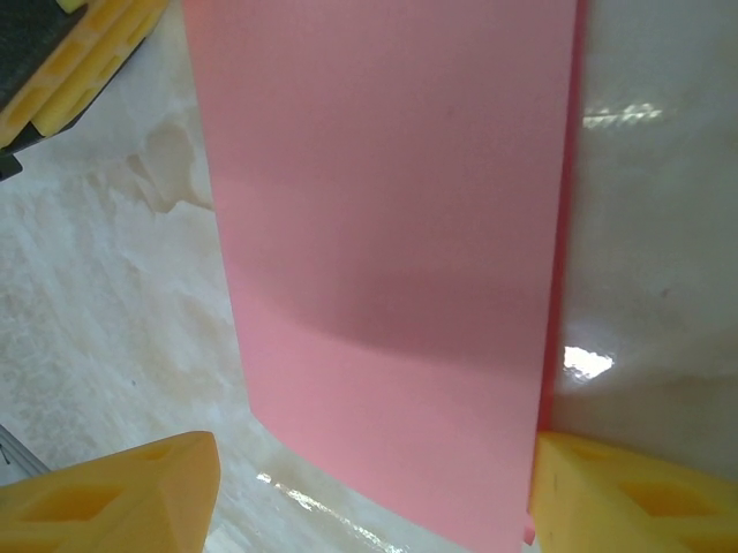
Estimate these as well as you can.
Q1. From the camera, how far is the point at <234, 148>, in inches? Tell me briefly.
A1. The distance from the camera to the point at <234, 148> is 5 inches.

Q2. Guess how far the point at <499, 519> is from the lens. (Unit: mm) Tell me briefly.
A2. In camera coordinates, the point at <499, 519> has a depth of 106 millimeters.

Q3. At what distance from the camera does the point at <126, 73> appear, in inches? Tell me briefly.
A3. Measured from the camera, the point at <126, 73> is 5 inches away.

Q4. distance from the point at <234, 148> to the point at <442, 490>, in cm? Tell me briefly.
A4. The point at <234, 148> and the point at <442, 490> are 10 centimeters apart.

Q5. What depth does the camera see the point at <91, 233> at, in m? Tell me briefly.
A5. The point at <91, 233> has a depth from the camera of 0.19 meters.

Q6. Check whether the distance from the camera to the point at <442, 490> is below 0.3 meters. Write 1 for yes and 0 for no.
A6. 1

